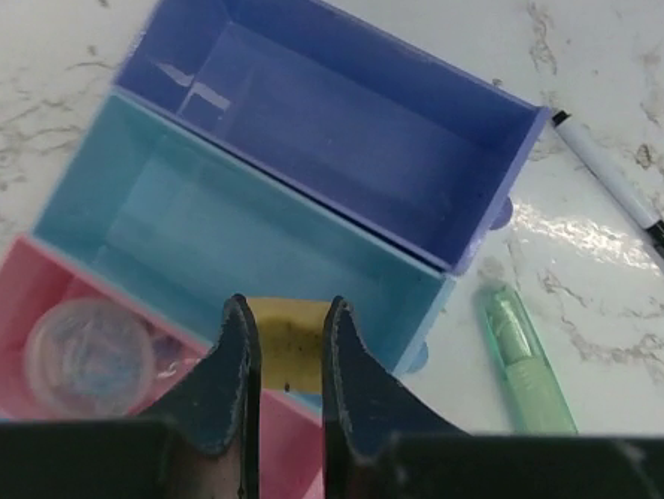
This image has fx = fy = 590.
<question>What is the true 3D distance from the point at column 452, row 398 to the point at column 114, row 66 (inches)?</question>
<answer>It's about 10.1 in.</answer>
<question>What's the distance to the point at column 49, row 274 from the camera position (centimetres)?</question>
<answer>I'd estimate 28.6 cm.</answer>
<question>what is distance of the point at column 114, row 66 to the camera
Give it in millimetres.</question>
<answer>Around 321 mm.</answer>
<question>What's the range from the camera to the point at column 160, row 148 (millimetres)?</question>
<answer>Maybe 313 mm.</answer>
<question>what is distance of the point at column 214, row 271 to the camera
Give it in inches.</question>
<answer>It's 12.3 in away.</answer>
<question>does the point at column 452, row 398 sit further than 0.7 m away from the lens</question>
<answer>No</answer>
